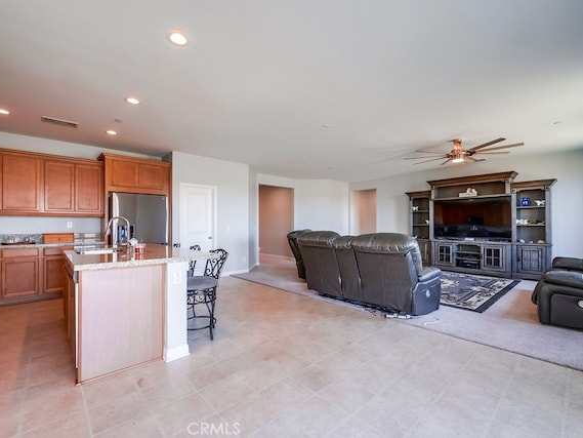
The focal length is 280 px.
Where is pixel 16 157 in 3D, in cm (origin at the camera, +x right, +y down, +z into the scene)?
(-423, -95, 438)

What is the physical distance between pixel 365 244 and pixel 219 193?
389 centimetres

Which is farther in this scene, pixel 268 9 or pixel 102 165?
pixel 102 165

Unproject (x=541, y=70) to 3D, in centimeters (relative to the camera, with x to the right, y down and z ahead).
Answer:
(242, -143, 267)

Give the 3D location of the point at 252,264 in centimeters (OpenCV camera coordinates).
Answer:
(-104, 121, 752)

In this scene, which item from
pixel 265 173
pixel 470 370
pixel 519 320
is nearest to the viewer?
pixel 470 370

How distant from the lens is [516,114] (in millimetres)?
3783

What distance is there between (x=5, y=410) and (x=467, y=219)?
27.0 ft

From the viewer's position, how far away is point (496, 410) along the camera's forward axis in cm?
186

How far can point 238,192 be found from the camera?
6.76 metres

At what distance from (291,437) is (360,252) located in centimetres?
249

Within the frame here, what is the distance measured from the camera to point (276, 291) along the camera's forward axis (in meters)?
5.03

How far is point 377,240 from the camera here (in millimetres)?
3577

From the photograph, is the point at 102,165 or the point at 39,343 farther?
the point at 102,165

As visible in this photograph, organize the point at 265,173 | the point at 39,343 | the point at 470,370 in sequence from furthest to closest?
the point at 265,173, the point at 39,343, the point at 470,370

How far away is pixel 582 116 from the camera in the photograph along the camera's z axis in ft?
12.6

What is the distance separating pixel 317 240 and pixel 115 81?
10.4 ft

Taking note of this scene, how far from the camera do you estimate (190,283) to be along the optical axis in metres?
3.01

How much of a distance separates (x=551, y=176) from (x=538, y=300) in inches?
162

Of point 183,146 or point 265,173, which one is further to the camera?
point 265,173

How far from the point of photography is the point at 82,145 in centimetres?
522

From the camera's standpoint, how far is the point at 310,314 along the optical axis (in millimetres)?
3792

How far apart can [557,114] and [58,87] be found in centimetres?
619
